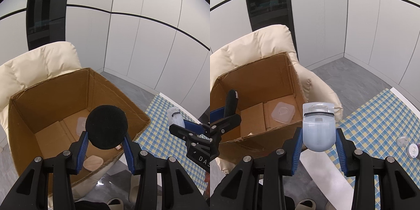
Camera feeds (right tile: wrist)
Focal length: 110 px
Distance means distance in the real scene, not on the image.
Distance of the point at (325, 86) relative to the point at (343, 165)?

32.4 centimetres

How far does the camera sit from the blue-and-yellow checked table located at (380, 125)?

34.9 centimetres

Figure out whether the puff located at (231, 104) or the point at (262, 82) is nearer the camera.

the puff located at (231, 104)

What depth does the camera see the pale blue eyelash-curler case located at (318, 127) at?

11.6 centimetres

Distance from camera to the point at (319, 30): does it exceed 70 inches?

no

